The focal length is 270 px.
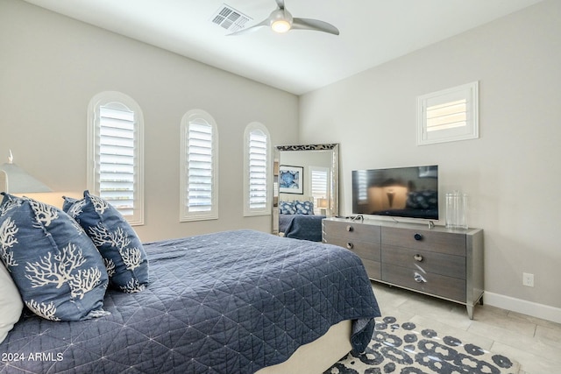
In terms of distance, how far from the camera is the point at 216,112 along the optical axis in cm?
387

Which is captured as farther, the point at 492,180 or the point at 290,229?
the point at 290,229

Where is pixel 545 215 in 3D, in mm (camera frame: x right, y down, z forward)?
(2494, 272, 2494)

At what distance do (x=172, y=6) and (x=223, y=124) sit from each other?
161 centimetres

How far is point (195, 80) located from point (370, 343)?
12.0ft

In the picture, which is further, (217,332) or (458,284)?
(458,284)

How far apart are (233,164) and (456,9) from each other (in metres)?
3.17

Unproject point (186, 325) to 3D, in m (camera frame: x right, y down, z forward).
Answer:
(-0.37, 0.54, 1.04)

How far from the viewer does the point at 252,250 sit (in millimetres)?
1925

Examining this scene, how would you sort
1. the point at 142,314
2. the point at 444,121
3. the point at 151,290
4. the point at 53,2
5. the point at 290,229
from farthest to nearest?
the point at 290,229, the point at 444,121, the point at 53,2, the point at 151,290, the point at 142,314

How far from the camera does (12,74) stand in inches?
96.7

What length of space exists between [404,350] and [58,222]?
231cm

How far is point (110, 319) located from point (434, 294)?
9.52ft

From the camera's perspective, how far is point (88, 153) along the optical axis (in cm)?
282

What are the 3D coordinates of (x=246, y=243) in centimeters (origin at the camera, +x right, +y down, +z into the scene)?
(-28, 46, 216)

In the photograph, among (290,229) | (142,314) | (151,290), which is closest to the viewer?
(142,314)

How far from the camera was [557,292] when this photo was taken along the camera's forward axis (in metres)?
2.43

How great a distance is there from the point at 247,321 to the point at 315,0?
8.99ft

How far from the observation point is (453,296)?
8.54 feet

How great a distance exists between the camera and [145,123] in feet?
10.5

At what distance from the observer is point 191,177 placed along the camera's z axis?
11.8 ft

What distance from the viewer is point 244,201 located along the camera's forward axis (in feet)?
13.7

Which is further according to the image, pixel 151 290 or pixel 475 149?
pixel 475 149
